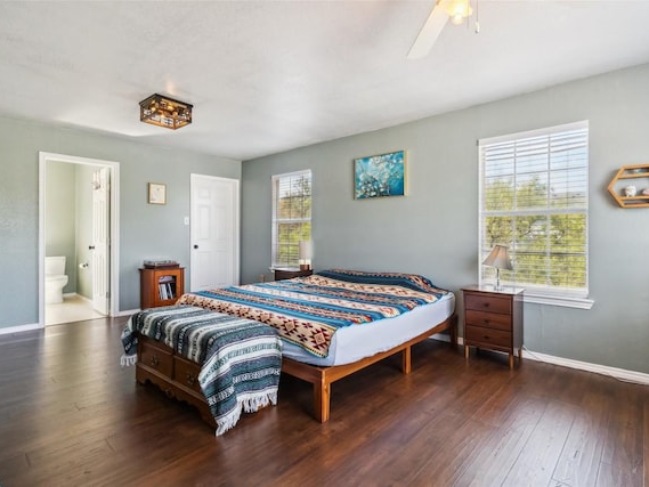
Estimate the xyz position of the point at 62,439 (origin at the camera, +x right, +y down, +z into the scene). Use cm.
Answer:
(-139, 105, 195)

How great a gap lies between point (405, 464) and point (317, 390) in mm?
636

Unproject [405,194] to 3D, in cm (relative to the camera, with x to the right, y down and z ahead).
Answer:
(93, -56, 407)

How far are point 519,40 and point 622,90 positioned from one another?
1.12m

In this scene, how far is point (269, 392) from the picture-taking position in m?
2.25

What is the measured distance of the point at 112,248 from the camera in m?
4.85

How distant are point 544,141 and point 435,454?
9.07ft

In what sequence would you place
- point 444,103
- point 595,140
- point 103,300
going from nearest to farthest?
point 595,140 → point 444,103 → point 103,300

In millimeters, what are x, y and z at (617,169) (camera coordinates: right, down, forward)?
(2310, -584, 2740)

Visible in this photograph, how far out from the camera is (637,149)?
8.76 ft

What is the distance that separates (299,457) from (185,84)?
296cm

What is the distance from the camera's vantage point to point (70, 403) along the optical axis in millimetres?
2372

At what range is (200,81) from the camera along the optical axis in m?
3.04

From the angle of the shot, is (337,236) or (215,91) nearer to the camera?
(215,91)

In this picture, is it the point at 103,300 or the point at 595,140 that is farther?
the point at 103,300

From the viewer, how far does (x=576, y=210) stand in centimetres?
294

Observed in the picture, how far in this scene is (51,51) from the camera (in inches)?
102

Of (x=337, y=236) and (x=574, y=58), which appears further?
(x=337, y=236)

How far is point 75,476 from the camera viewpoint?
165cm

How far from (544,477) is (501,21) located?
2488 millimetres

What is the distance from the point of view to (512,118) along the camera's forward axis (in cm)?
331

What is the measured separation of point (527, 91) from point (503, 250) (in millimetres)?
1468

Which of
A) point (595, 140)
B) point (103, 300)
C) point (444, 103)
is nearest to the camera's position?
point (595, 140)
